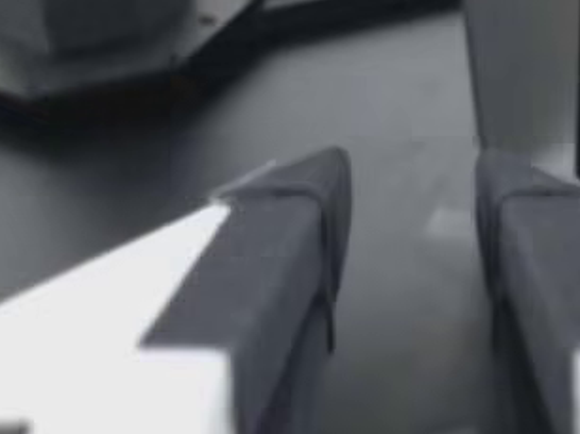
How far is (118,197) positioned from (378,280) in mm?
154

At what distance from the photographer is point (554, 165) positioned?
535mm

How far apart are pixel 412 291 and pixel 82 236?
0.173m

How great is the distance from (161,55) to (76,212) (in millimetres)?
110

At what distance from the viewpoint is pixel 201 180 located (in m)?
0.637

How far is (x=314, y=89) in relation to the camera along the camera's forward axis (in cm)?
68.7

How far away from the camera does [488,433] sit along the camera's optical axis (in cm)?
49.1

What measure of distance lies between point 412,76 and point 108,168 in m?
0.178

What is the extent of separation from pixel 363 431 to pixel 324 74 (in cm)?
26.2

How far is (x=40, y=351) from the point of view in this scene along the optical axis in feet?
0.240

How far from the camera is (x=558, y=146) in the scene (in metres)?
0.526

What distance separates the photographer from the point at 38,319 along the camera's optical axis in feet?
0.254

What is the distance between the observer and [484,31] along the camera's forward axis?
0.499 metres

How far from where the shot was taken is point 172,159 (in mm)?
655

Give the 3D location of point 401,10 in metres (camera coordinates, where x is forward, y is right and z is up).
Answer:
(0.739, 0.069, 0.128)

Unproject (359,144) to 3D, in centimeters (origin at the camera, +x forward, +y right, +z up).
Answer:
(64.2, 3.7, 3.9)

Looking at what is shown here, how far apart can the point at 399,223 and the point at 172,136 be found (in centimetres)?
14.9

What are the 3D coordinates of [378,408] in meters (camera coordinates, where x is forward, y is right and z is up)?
(0.508, 0.037, -0.081)
